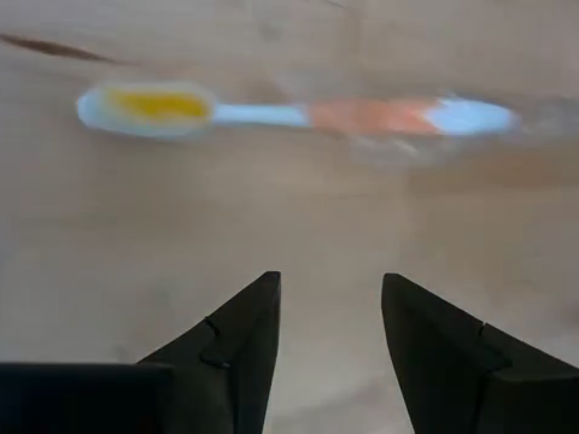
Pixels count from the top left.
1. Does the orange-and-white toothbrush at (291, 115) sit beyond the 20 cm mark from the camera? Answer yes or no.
No
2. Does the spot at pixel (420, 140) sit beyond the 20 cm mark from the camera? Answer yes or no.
No
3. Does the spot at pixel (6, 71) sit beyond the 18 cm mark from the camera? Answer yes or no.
No
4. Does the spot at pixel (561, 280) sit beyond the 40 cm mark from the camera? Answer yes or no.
No
